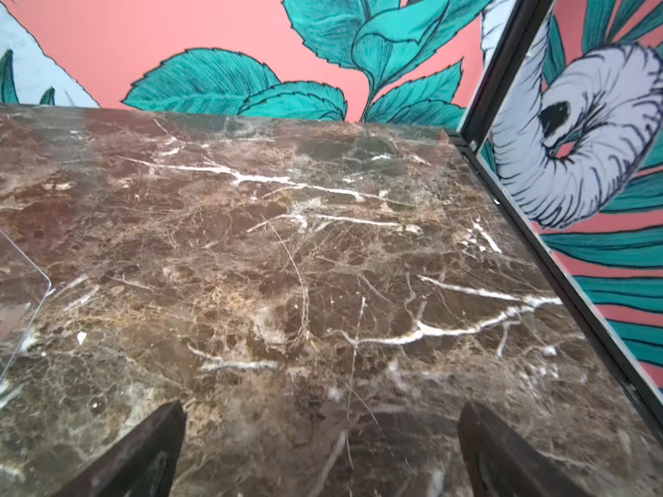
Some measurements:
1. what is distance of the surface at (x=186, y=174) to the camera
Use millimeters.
299
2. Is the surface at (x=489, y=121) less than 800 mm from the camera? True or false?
true
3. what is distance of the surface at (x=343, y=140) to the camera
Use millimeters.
379
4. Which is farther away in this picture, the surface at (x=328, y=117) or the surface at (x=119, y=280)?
surface at (x=328, y=117)
